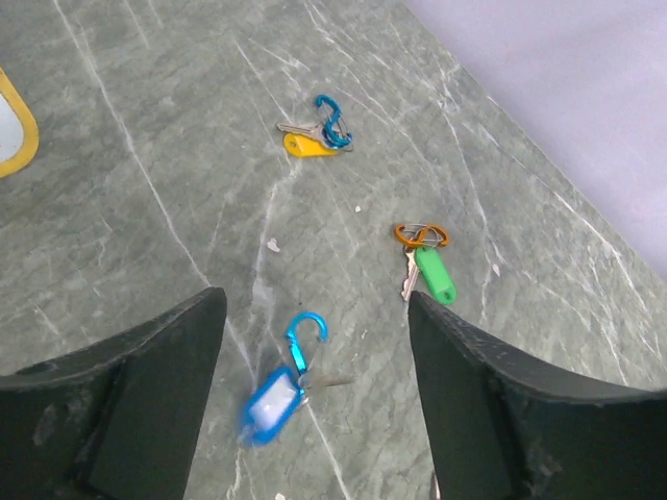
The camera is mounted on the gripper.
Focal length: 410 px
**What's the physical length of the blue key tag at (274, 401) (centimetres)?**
4.1

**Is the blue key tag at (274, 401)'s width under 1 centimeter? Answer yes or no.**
No

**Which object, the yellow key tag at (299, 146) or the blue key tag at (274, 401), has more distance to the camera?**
yellow key tag

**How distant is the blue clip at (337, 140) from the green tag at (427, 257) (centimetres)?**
11.4

